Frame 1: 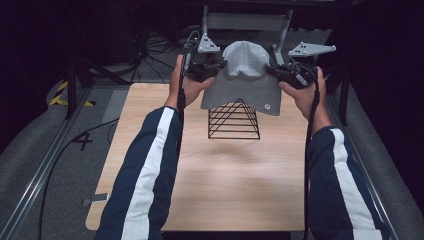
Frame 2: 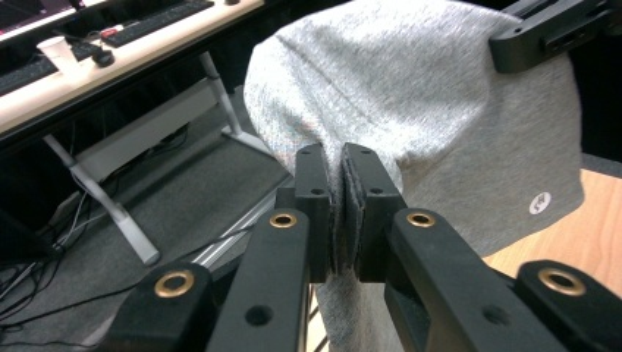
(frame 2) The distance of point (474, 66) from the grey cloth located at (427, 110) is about 1.2 inches.
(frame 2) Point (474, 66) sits 6.1 inches from the camera.
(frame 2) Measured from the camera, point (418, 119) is 6.2 inches away.
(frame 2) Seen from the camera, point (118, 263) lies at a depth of 53.8 inches.
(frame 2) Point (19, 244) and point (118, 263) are 16.9 inches apart.
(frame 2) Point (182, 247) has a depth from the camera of 53.9 inches.
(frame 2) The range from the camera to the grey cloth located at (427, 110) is 6.3 inches.
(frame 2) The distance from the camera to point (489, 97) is 6.4 inches.
